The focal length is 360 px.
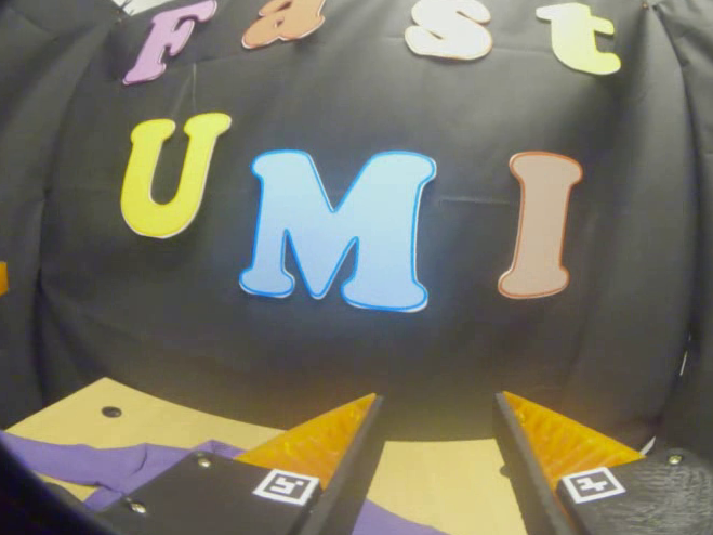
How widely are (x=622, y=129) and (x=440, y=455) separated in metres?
0.940

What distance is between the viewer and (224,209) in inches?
29.12

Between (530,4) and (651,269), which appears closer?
(651,269)

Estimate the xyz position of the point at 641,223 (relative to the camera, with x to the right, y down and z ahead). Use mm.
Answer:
(590, -94, 540)

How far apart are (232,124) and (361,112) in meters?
0.331

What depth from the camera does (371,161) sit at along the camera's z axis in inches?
25.95

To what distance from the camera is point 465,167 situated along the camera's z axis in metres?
0.634

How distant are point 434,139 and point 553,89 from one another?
0.322 metres

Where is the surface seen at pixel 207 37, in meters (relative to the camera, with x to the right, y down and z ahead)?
(-0.539, -0.775, 0.792)

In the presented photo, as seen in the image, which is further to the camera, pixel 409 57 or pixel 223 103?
pixel 223 103

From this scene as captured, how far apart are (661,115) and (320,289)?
90.3 centimetres

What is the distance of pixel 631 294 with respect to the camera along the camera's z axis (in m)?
0.553

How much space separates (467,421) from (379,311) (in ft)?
1.168

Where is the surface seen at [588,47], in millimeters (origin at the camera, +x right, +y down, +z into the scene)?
(545, -632, 552)

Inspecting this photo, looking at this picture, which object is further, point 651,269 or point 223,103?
point 223,103

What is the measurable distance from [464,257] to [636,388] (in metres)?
0.530

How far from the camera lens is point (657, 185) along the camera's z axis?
513 mm

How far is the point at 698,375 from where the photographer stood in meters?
0.406

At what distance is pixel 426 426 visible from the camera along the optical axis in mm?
695

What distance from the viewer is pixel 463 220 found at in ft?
2.101

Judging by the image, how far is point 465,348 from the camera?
0.663 meters
